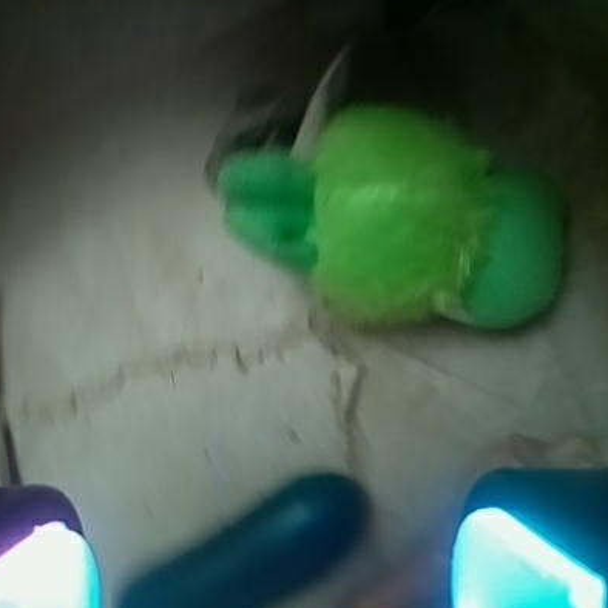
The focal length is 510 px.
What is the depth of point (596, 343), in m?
0.122
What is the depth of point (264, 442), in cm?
14.1
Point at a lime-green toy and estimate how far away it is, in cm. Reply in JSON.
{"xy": [400, 221], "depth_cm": 9.3}
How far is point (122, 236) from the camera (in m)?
0.153
